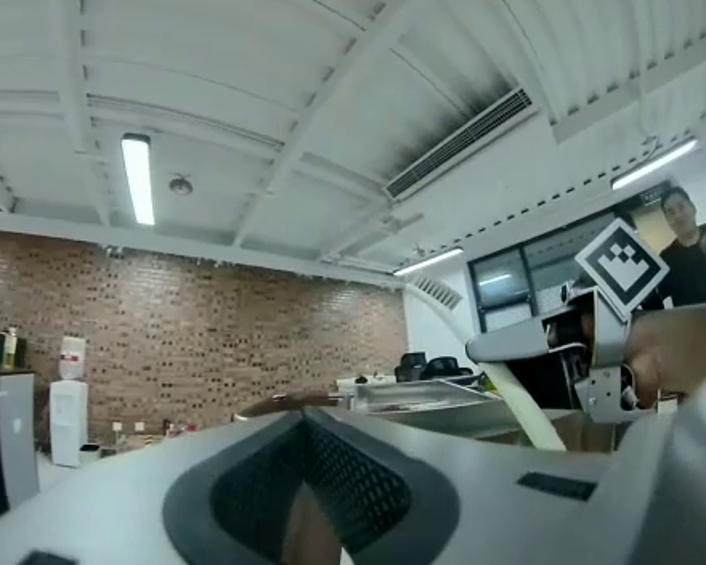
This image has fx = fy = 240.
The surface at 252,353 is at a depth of 3.88 metres.
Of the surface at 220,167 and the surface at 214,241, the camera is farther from the surface at 214,241.
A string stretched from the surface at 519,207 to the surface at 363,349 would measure 4.23 metres.
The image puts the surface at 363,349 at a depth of 5.47 metres.
